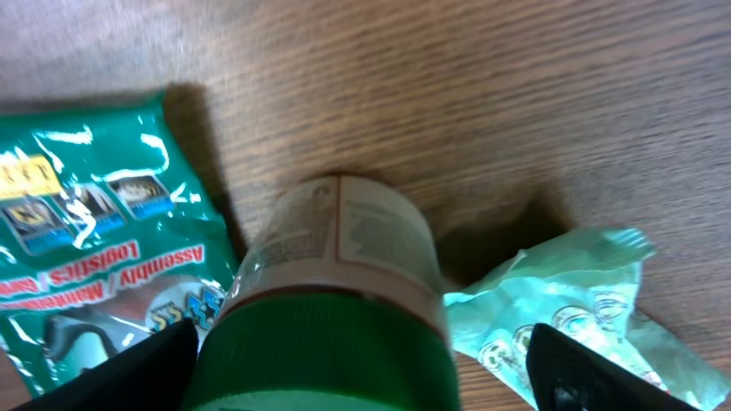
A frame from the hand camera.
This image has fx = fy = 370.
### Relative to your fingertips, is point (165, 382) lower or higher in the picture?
Point (165, 382) is lower in the picture.

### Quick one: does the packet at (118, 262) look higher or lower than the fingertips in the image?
In the image, the packet at (118, 262) appears higher than the fingertips.

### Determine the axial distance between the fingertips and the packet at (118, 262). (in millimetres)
About 42 mm, forward only.

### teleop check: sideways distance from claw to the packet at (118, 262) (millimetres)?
Probably 90 mm left.

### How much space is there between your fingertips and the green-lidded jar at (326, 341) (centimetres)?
About 2.7 cm.

